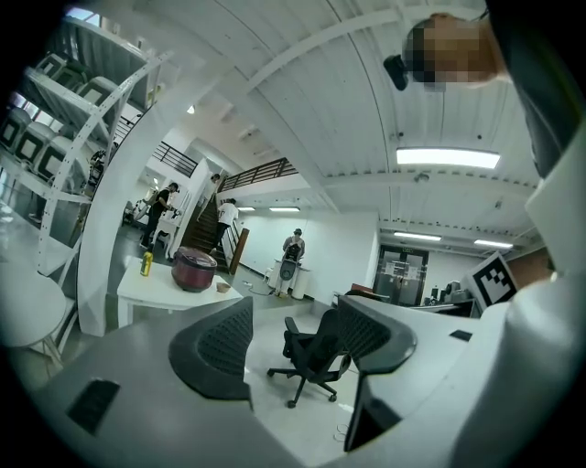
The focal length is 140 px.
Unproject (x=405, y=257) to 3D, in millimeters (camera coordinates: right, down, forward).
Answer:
(4108, 965, 4384)

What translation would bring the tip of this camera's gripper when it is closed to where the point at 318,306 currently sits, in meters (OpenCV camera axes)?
(0.513, 1.749, 2.941)

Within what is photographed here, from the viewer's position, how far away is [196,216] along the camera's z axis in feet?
8.42

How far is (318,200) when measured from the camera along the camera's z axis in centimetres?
373.9

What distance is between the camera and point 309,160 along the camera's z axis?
7.362 ft

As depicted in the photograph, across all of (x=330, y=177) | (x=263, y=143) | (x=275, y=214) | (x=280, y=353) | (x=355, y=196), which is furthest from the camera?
(x=263, y=143)

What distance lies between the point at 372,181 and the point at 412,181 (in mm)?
644

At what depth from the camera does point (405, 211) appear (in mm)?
2763

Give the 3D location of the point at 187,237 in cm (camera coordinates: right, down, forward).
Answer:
(-229.5, 11.2, 245.6)

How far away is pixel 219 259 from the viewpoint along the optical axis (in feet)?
11.29

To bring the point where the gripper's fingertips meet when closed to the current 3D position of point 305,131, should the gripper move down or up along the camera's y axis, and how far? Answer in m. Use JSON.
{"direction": "up", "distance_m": 1.511}

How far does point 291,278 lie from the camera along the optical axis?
2.93 metres

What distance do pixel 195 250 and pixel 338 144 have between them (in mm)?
2166

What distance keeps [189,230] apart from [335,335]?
122.99 inches

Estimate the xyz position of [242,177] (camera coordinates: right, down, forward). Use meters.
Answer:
(-2.311, -2.316, 5.429)

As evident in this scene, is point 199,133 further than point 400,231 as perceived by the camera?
Yes

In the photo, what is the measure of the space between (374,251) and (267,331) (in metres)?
2.96

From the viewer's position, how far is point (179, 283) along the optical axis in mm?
641

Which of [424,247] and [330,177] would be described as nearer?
[330,177]

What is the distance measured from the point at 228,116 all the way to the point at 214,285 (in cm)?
810.9

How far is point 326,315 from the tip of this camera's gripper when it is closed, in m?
0.79

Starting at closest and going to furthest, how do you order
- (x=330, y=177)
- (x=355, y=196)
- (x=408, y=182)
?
1. (x=408, y=182)
2. (x=330, y=177)
3. (x=355, y=196)

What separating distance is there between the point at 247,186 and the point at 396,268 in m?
6.21

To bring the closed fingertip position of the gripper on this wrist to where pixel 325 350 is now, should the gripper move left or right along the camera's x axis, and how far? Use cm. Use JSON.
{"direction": "right", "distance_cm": 19.9}

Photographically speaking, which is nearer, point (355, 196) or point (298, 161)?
point (298, 161)

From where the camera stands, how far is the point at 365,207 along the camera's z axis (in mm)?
3246

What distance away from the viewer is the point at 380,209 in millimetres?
3118
